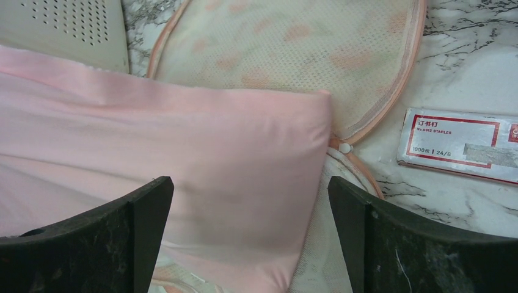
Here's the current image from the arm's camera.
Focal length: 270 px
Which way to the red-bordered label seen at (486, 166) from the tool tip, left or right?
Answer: Right.
